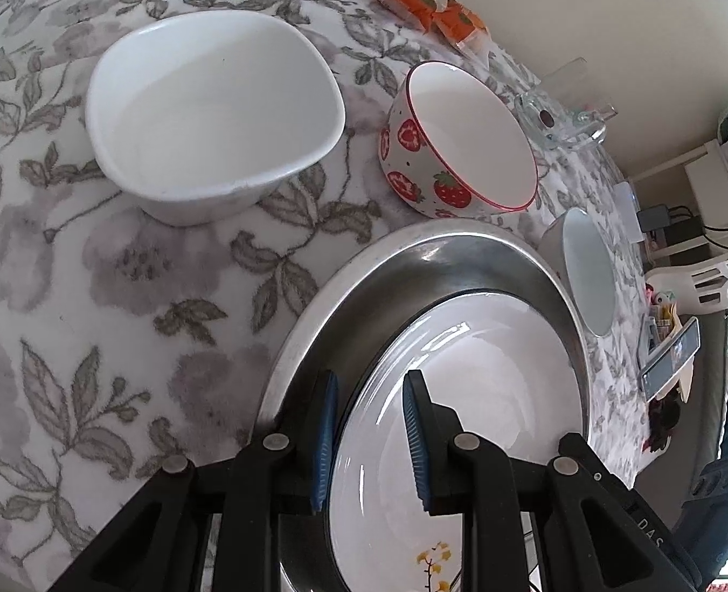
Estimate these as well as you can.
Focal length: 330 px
Prompt: camera to the spot at pixel (x=457, y=91) longer than camera to the spot at pixel (x=115, y=427)?
A) Yes B) No
Response: A

Prompt: Estimate depth: the spot at pixel (x=269, y=455).
A) 50 mm B) 71 mm
Response: B

Prompt: Depth to the spot at pixel (x=264, y=458), please.
A) 70 mm B) 42 mm
Response: A

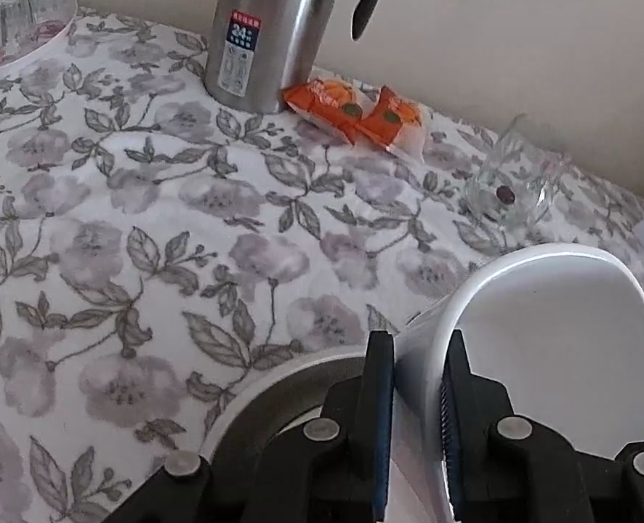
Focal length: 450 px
Prompt: camera to the spot at pixel (x=238, y=244) longer than camera to the spot at pixel (x=452, y=64)?
A) Yes B) No
Response: B

Prompt: Estimate depth: the spot at pixel (x=321, y=463).
A) 75 mm B) 113 mm
Response: A

Prompt: Depth to the spot at pixel (x=228, y=248), please.
A) 697 mm B) 377 mm
Response: B

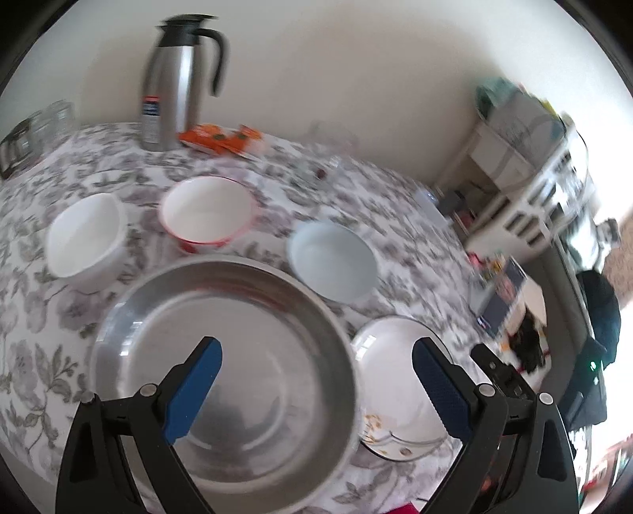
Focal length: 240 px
Prompt: camera to the spot at pixel (x=220, y=122) longer than camera to the spot at pixel (x=235, y=385)?
A) Yes B) No
Response: A

Prompt: Estimate depth: the spot at pixel (x=156, y=115).
A) 408 mm B) 575 mm C) 290 mm D) 808 mm
Response: C

Prompt: Depth to the spot at pixel (x=320, y=190), please.
A) 910 mm B) 425 mm
Response: B

